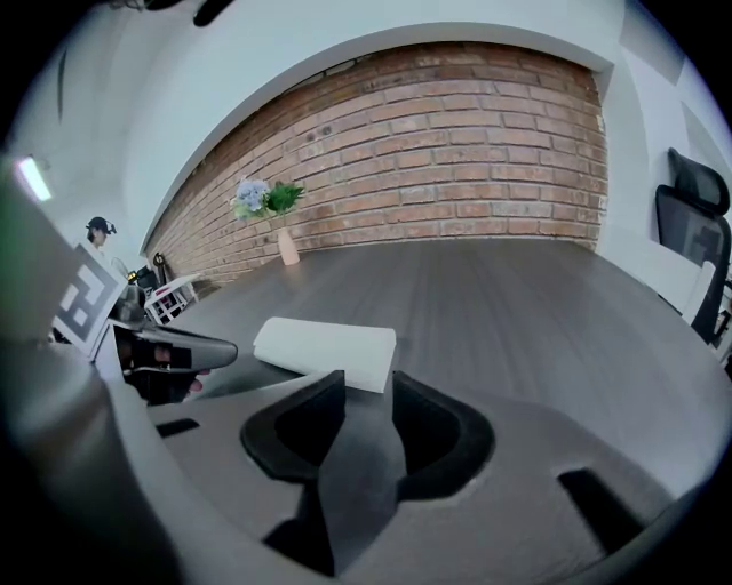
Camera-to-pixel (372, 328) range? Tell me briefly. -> 16.5cm.
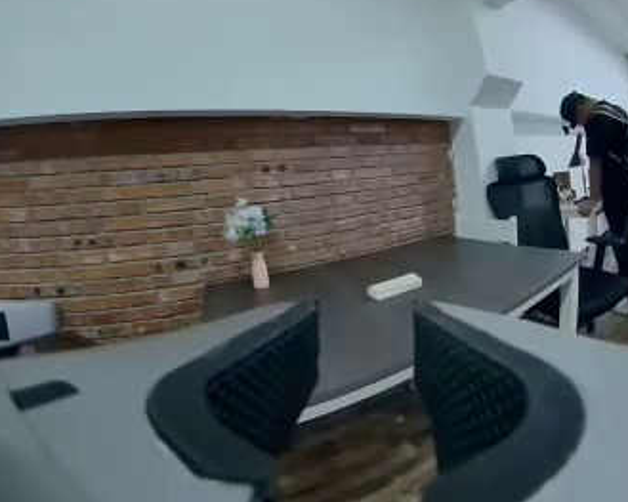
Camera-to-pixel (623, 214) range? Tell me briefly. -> 114.7cm.
